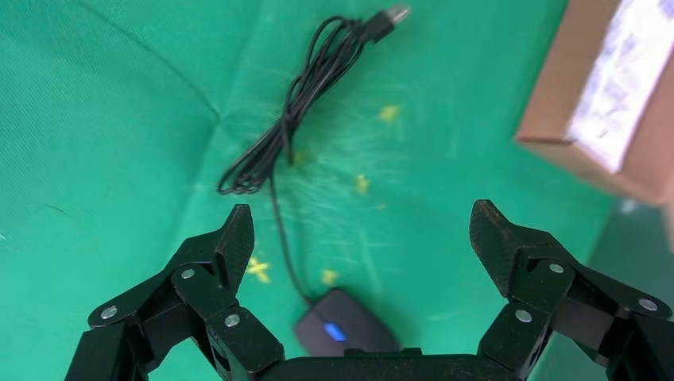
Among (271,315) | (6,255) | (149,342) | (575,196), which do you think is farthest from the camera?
(575,196)

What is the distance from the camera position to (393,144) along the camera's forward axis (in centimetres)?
27.6

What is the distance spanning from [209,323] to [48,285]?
0.194m

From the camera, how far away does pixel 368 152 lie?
0.884 feet

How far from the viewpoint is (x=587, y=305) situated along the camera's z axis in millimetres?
94

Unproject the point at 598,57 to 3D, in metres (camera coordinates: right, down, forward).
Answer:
(0.215, -0.114, 0.285)

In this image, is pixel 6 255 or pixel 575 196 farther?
pixel 575 196

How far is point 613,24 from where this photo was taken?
0.287m

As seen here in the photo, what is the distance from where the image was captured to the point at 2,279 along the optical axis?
198 millimetres

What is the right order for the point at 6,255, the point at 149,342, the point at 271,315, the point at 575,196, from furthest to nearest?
1. the point at 575,196
2. the point at 271,315
3. the point at 6,255
4. the point at 149,342

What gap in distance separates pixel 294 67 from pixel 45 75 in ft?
0.457

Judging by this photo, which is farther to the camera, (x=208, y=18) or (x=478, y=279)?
(x=478, y=279)

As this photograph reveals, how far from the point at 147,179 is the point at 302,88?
11.5 centimetres

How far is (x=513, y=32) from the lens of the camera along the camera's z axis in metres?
0.299

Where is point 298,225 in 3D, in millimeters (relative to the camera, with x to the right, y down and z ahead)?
(-31, 23, 261)

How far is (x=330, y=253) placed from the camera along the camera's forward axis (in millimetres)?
277

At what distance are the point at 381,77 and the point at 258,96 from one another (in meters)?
0.093

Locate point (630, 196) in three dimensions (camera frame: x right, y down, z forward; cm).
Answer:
(34.1, 0.2, 40.2)

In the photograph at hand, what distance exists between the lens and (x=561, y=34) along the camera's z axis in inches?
12.18

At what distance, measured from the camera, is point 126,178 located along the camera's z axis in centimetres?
21.1

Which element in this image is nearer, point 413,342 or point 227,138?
point 227,138

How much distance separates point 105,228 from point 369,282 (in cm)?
19.9

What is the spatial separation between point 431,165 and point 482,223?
163 millimetres
